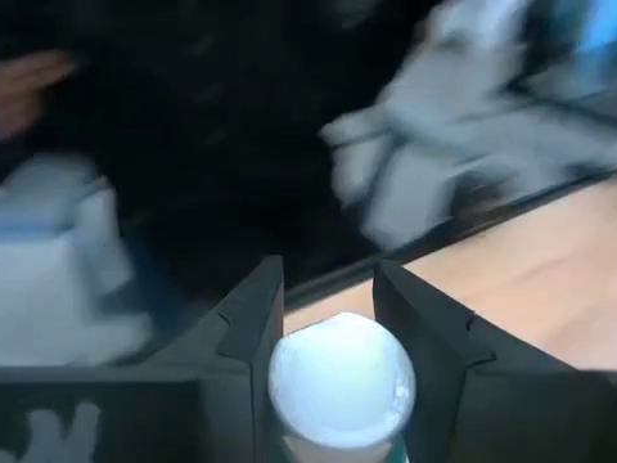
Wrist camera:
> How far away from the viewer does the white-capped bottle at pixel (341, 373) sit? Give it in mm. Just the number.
75
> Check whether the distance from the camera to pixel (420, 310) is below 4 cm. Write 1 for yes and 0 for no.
0
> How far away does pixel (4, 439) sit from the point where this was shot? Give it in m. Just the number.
0.035
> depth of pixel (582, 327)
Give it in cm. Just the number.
28.7
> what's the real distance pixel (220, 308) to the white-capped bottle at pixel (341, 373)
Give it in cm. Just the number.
2.5
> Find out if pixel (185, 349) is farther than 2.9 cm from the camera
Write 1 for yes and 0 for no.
1
